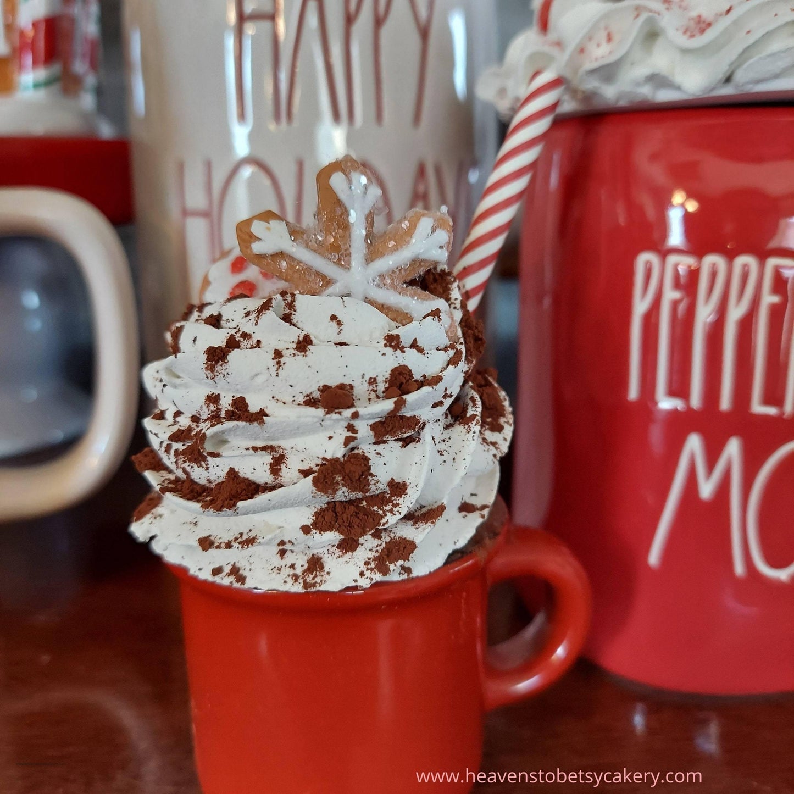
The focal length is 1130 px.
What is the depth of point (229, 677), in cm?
18.6
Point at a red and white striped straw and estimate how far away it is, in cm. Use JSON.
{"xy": [507, 185], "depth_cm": 22.4}
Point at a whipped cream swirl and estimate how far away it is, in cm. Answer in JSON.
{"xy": [318, 442], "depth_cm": 18.0}
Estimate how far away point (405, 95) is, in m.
0.250
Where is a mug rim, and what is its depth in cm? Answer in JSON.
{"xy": [363, 594], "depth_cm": 17.5}
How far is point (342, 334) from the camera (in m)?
0.185
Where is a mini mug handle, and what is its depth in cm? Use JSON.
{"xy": [564, 617], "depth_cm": 20.4}
